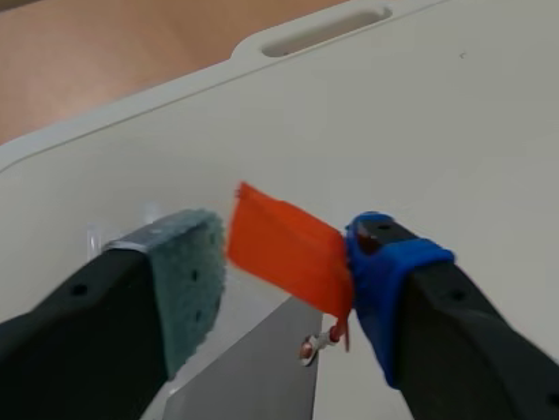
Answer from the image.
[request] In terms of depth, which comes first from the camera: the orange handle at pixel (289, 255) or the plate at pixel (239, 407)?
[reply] The orange handle
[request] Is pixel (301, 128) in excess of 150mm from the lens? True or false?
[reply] True
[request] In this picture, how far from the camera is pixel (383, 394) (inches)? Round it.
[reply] 10in
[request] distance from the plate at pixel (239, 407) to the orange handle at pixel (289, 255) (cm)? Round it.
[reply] 17cm
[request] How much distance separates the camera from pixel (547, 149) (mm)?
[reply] 312mm
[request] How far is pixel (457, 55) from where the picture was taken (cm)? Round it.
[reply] 36cm
